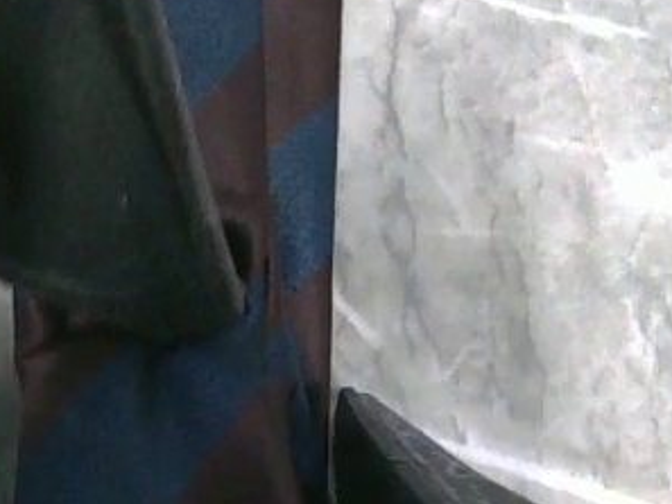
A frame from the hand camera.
How far off is pixel column 102, row 23 from whoever took this picture? Answer in centimeters. 10 centimeters
what depth is pixel column 602, row 200 at
Answer in centimeters. 17 centimeters
How far do you reckon pixel column 562, row 439 is from pixel column 349, row 401? Answer in centimeters. 4 centimeters
Tell me the distance from the viewpoint to pixel column 64, row 292. Answer in centimeters. 12 centimeters
Please report the distance between the lens and pixel column 28, row 215. Answer in centimeters. 11 centimeters
Pixel column 562, row 439 and pixel column 349, row 401: which of them is farther from the lens? pixel column 562, row 439
